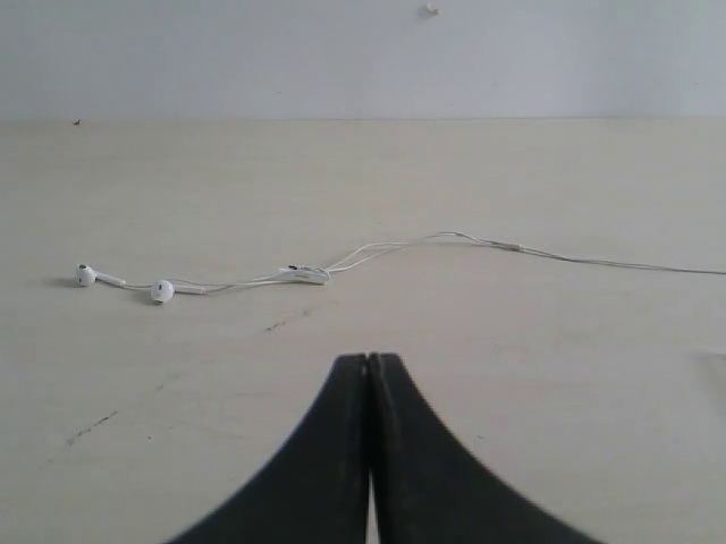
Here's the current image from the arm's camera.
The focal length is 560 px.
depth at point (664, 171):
58.1 cm
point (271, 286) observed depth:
41.3 cm
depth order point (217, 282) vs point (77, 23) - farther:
Point (77, 23)
